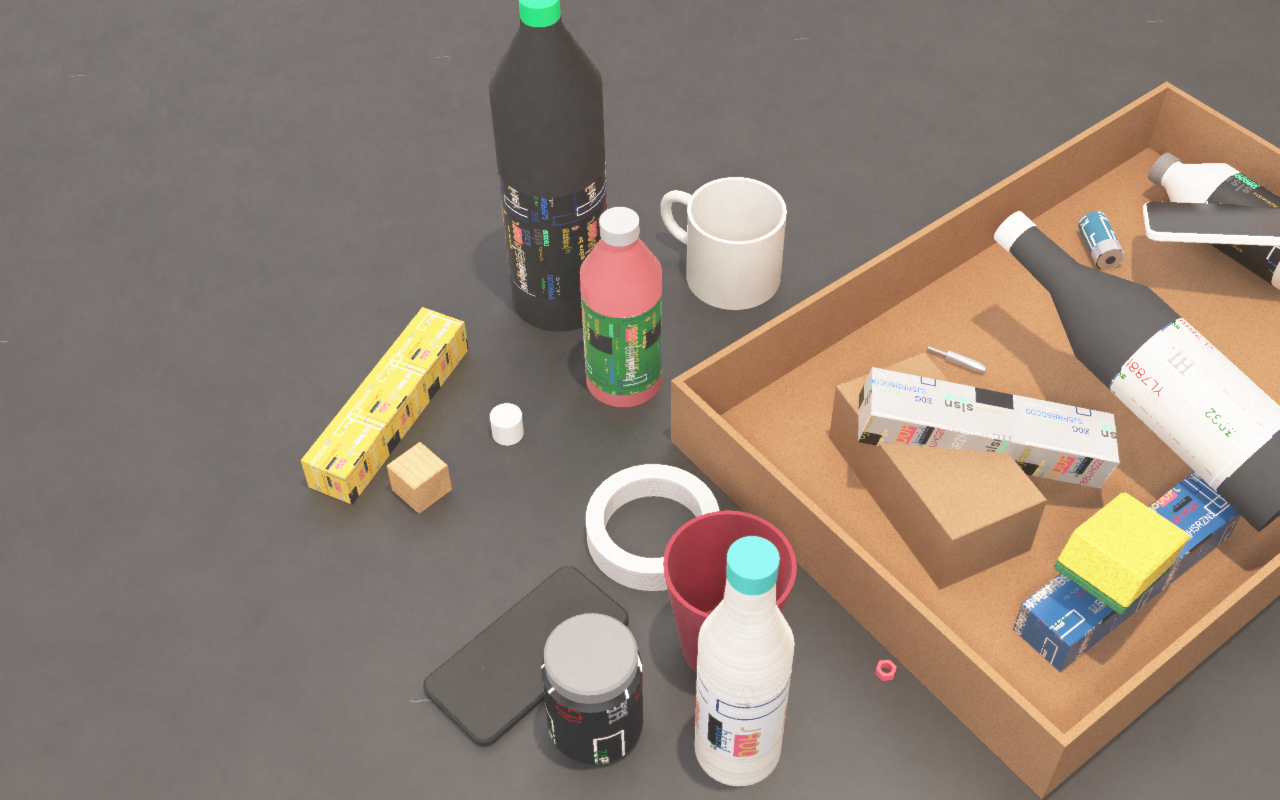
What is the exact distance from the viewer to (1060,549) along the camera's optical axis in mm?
1119

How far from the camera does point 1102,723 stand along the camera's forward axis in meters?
0.96

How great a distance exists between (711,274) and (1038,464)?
330mm

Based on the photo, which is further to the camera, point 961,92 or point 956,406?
point 961,92

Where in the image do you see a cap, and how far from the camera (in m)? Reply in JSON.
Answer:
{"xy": [506, 424], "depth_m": 1.180}

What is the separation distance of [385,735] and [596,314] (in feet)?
1.17

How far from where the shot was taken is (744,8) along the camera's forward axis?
1589 mm

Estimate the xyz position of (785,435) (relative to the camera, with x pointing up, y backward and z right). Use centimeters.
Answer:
(-2.9, -119.5, 11.9)

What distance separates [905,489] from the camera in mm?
1090

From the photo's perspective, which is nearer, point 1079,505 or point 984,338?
point 1079,505

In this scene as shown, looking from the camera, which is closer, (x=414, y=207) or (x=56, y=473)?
(x=56, y=473)

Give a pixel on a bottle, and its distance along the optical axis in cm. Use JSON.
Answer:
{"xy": [622, 313], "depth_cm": 113.5}

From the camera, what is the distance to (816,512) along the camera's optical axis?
1.05 meters

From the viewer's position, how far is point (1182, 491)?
1108mm

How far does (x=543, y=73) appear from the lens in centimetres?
108.9

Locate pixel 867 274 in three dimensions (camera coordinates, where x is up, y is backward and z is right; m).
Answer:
(0.105, -1.222, 0.190)

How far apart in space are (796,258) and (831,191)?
0.327ft

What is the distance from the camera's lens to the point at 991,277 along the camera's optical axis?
1.31 metres

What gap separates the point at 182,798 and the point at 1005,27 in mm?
1123
